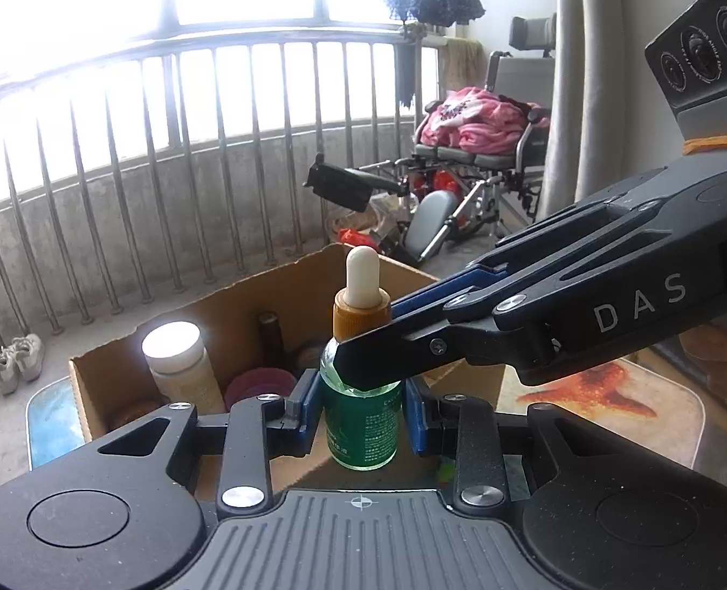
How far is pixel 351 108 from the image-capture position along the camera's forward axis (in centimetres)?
169.0

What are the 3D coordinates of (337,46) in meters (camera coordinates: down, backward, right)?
(-1.078, -1.510, -0.114)

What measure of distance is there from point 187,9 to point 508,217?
5.155 feet

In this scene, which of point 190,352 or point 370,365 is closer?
point 370,365

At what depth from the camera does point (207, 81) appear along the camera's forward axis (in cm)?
132.2

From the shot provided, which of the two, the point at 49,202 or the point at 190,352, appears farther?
the point at 49,202

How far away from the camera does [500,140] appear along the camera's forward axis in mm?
1187

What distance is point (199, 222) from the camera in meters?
1.538

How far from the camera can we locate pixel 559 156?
1041 millimetres

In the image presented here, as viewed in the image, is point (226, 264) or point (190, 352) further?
point (226, 264)

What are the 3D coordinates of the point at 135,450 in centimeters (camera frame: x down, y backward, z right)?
(3.5, -7.4, -5.1)

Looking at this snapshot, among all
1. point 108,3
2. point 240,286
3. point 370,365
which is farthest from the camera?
point 108,3

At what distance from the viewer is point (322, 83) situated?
1.566 meters

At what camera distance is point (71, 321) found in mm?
1360

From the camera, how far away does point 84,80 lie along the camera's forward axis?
1045 millimetres

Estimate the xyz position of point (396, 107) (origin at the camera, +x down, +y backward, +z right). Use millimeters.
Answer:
(-907, -1802, 156)

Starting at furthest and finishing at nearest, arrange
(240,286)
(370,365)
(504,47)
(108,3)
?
(504,47) → (108,3) → (240,286) → (370,365)

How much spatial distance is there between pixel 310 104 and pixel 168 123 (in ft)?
1.986

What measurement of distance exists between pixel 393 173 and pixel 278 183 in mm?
528

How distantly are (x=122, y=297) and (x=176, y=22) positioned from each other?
118.2cm

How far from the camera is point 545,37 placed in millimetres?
1364

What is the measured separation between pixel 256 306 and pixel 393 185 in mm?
1010

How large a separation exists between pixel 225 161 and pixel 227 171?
1.75 inches
